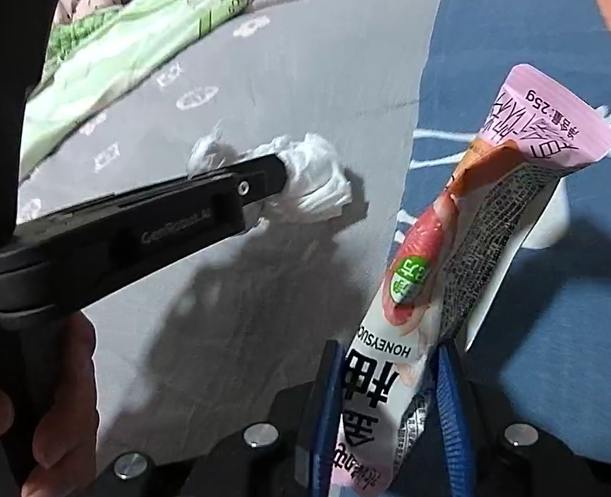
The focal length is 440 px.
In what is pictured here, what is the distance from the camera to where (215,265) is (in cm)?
24.8

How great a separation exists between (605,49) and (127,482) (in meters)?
0.304

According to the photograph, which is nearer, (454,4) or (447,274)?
(447,274)

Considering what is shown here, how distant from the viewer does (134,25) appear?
61.7 cm

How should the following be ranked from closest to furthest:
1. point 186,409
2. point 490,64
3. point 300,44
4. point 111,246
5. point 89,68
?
point 111,246 < point 186,409 < point 490,64 < point 300,44 < point 89,68

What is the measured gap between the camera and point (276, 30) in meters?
0.411

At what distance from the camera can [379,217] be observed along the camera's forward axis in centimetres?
21.1

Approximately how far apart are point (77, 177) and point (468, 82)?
0.380 metres

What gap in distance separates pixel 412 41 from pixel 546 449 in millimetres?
303

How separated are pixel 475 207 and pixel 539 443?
2.52 inches

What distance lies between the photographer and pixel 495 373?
14.0 centimetres

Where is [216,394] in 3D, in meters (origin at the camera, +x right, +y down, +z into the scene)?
(-0.044, 0.069, 0.197)

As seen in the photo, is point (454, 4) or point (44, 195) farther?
point (44, 195)

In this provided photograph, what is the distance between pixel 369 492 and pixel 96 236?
0.339 ft

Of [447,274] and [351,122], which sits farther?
[351,122]

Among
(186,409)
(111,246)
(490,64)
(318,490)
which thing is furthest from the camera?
(490,64)

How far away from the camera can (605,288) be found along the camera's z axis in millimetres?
135

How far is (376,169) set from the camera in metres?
0.232

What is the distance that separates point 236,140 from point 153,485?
27.4cm

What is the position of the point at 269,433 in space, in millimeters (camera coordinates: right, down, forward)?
(-8, 36, 80)

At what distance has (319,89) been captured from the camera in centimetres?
30.6

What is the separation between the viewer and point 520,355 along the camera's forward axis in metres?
0.139

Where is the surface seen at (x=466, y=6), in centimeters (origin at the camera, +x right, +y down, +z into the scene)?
(12.2, -19.7, 29.3)
